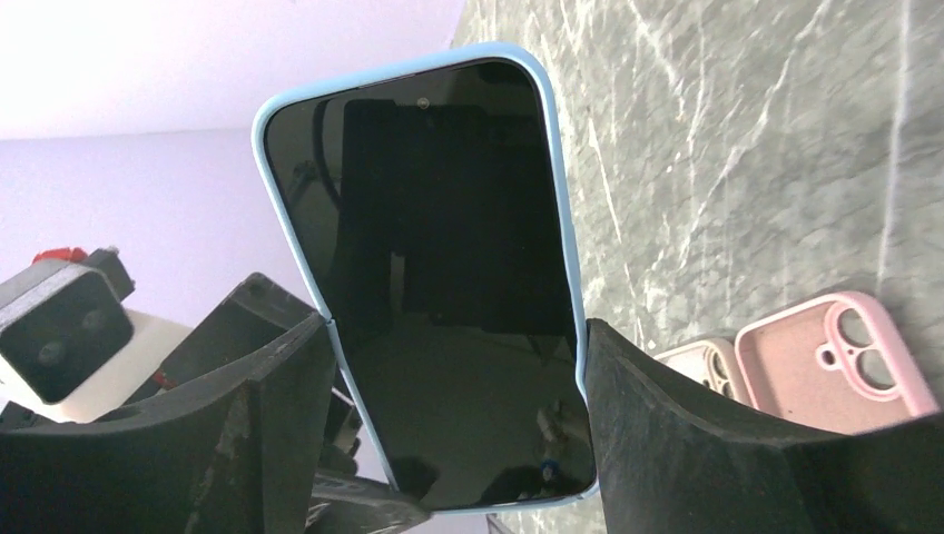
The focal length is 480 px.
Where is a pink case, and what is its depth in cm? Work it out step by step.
Position in the image: (800, 361)
Endpoints: (748, 395), (904, 346)
Size in pixels = sqrt((904 - 748)^2 + (395 - 346)^2) = 164 px
Physical size: about 7.5 cm
Distance from the camera = focal length * physical size / size in pixels = 480 * 7.5 / 164 = 22.0 cm
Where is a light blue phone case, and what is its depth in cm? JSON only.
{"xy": [375, 75], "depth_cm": 10.6}
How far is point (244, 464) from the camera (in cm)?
8.4
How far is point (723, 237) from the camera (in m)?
0.265
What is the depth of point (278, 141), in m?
0.112
